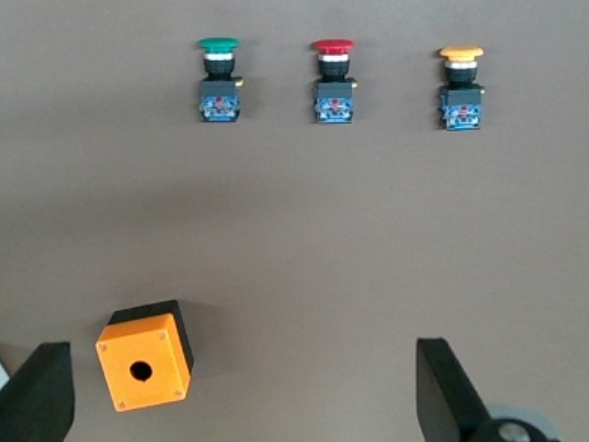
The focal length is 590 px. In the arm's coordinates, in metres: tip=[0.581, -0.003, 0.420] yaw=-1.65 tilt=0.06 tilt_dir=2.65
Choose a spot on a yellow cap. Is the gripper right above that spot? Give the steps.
Yellow cap: at (458, 53)
Going straight down, the gripper lands at: (278, 123)
Offset right in the image ~ 0.168 m
Offset up in the image ~ 0.069 m
Image right, in the arm's axes = (cos(yaw), sin(yaw)) = (cos(-1.65), sin(-1.65)) = (-0.079, -0.997)
Image up, in the arm's axes = (-sin(yaw), cos(yaw)) = (0.997, -0.079)
Move = offset right * image right + offset up * image up = 0.168 * (-0.079, -0.997) + 0.069 * (0.997, -0.079) = (0.056, -0.173) m
New position = tip + move = (0.581, -0.003) + (0.056, -0.173) = (0.637, -0.176) m
Distance to move = sqrt(0.056**2 + (-0.173)**2) = 0.182 m
Lined up (within 0.02 m)? 0.182 >= 0.02, so no
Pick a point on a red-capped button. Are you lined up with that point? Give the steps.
Red-capped button: at (334, 46)
Going straight down, the gripper lands at: (278, 123)
Offset right in the image ~ 0.053 m
Offset up in the image ~ 0.076 m
Image right, in the arm's axes = (cos(yaw), sin(yaw)) = (cos(-1.65), sin(-1.65)) = (-0.079, -0.997)
Image up, in the arm's axes = (-sin(yaw), cos(yaw)) = (0.997, -0.079)
Move = offset right * image right + offset up * image up = 0.053 * (-0.079, -0.997) + 0.076 * (0.997, -0.079) = (0.072, -0.059) m
New position = tip + move = (0.581, -0.003) + (0.072, -0.059) = (0.653, -0.062) m
Distance to move = sqrt(0.072**2 + (-0.059)**2) = 0.093 m
Lined up (within 0.02 m)? 0.093 >= 0.02, so no
